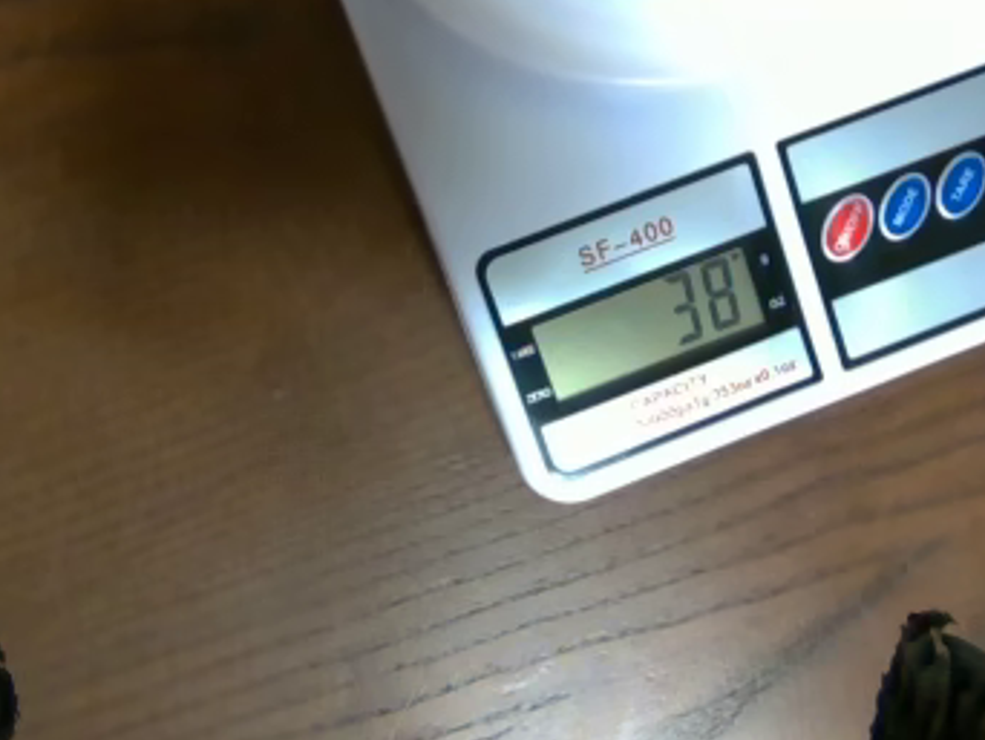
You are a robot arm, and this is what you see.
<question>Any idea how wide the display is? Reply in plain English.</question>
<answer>About 1.9 cm.</answer>
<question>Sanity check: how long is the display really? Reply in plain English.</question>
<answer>around 5.1 cm</answer>
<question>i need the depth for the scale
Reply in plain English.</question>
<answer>Depth: 21.0 cm.</answer>
